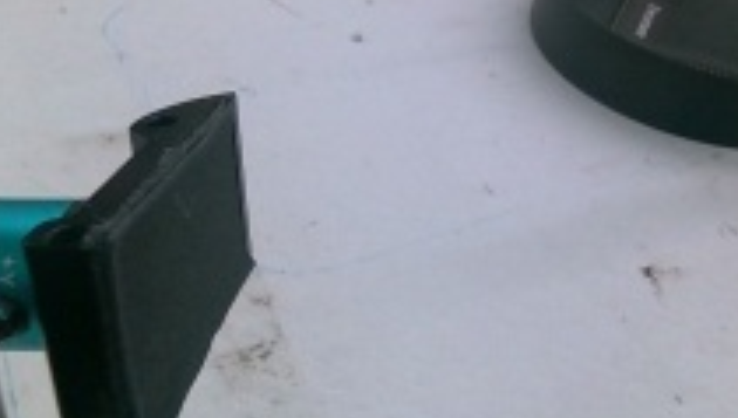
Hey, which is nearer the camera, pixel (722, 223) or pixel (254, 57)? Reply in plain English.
That's pixel (722, 223).

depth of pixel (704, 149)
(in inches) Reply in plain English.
About 11.0 inches.

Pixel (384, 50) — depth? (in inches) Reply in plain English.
Close to 12.3 inches.

